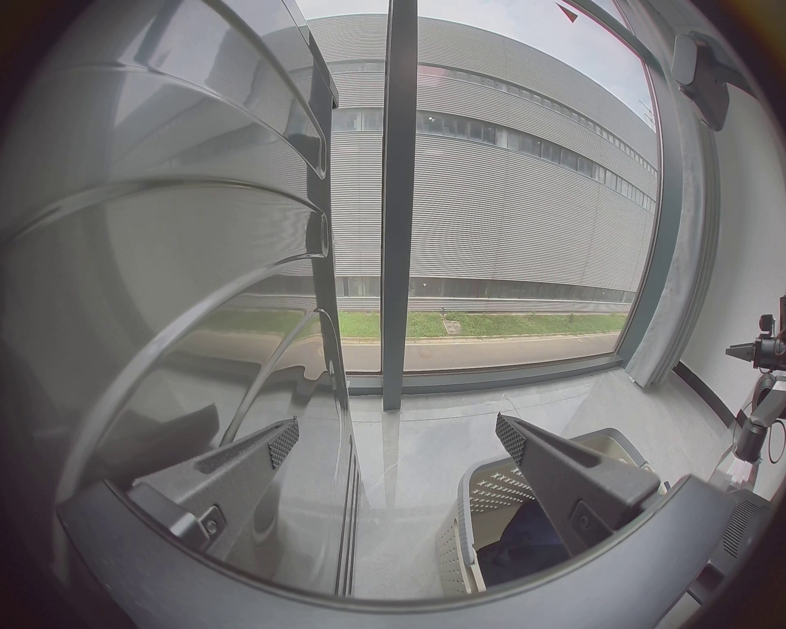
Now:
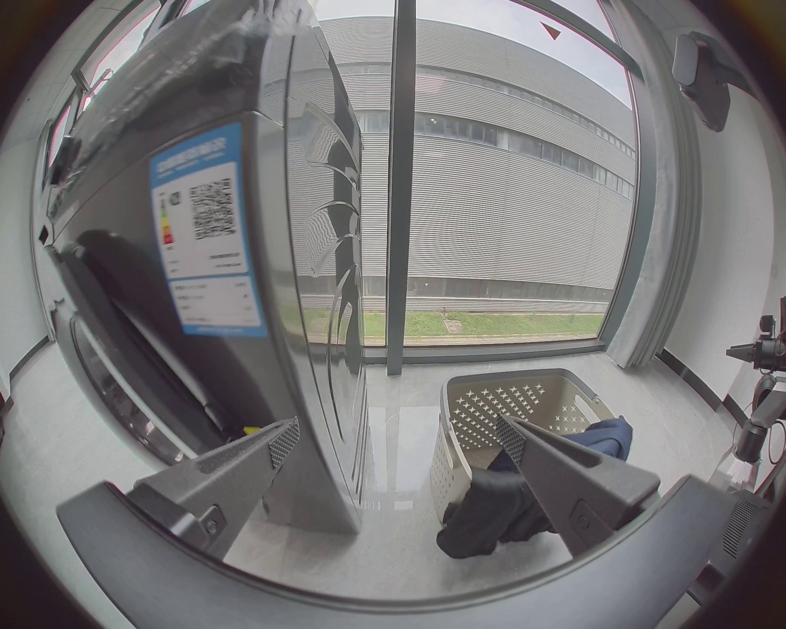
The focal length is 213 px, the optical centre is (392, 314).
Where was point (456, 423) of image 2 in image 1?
[473, 499]
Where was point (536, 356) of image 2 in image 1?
[554, 378]
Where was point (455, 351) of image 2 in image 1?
[464, 378]
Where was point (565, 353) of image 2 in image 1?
[583, 372]
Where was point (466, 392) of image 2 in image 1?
[490, 475]
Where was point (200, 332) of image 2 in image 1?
out of view
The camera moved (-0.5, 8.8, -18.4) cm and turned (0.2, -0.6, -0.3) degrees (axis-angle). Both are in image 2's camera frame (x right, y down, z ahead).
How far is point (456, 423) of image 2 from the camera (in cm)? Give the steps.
Match in image 1: (473, 499)
Lens distortion: too large to triangulate
Estimated depth ≈ 50.9 cm
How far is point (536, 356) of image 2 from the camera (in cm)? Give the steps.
Match in image 1: (554, 378)
Lens distortion: too large to triangulate
Estimated depth ≈ 105.8 cm
